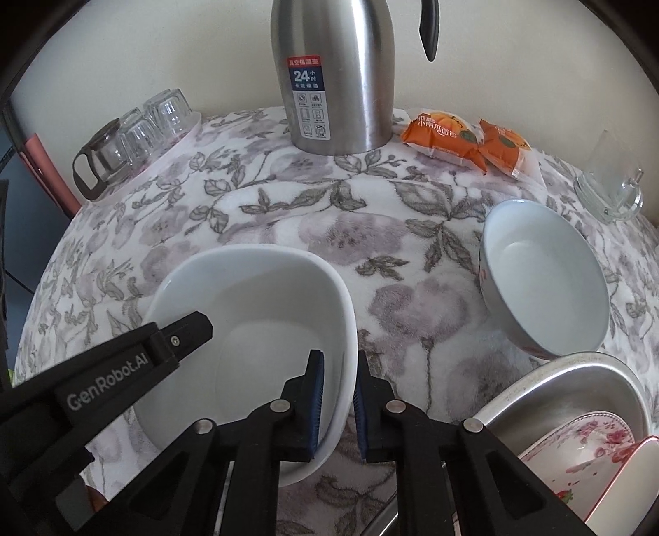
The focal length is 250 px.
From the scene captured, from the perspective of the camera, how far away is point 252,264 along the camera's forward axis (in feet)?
0.418

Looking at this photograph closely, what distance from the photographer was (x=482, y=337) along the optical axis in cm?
14.8

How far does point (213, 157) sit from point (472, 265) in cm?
32.9

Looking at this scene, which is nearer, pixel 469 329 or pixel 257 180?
pixel 469 329

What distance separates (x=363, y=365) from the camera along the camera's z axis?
9.9 centimetres

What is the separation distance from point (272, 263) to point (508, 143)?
10.63 inches

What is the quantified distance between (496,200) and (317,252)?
0.563 ft

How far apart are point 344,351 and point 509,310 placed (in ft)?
0.273

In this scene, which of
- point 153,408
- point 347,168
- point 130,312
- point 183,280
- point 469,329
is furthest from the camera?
point 347,168

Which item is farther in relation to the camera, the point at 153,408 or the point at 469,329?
the point at 469,329

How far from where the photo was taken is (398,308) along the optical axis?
0.163 m

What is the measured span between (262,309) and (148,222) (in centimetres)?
21.4

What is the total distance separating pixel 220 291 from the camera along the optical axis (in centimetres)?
13.9

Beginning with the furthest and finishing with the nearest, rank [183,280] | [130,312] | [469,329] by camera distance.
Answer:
[130,312] > [469,329] > [183,280]

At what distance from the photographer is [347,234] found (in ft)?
0.625

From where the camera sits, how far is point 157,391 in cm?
10.0

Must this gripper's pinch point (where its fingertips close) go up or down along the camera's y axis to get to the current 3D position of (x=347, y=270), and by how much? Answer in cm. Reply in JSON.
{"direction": "up", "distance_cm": 5.1}

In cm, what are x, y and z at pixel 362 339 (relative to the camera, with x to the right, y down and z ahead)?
(1.8, 3.0, 15.6)

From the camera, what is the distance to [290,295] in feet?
0.454

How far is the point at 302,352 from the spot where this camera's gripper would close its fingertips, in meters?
0.030

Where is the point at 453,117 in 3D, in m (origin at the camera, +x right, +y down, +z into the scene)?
(0.135, -0.196, 0.213)

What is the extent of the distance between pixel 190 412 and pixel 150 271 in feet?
0.486

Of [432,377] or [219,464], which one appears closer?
[219,464]

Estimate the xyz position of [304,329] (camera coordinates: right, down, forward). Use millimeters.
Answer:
(-18, 24, 155)

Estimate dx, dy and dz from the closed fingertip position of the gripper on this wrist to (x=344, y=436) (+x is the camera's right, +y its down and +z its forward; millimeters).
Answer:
(5, 48, 0)

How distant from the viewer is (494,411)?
77mm

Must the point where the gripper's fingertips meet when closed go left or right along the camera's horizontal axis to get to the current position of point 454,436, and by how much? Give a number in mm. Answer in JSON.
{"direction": "right", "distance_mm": 37}
